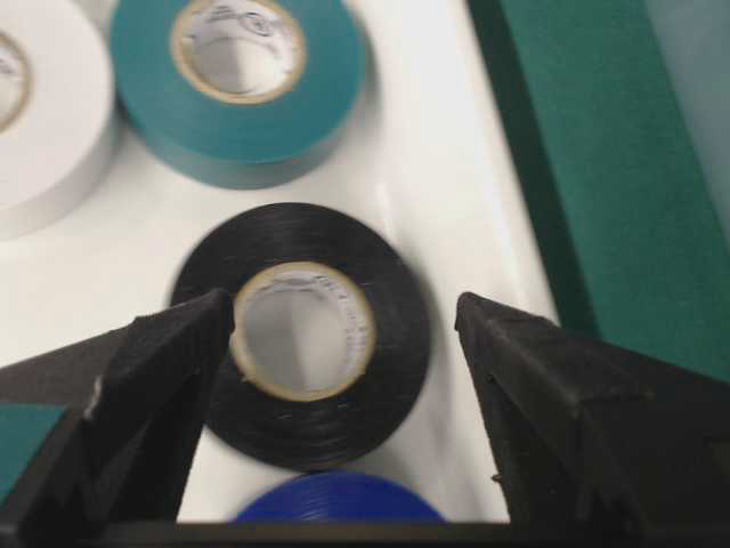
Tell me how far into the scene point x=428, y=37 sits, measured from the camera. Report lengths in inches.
8.3 inches
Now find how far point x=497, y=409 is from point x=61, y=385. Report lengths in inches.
3.0 inches
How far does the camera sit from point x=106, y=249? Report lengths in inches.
8.2 inches
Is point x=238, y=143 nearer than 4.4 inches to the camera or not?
no
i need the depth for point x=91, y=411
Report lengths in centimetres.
9.6 centimetres
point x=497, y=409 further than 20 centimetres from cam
no
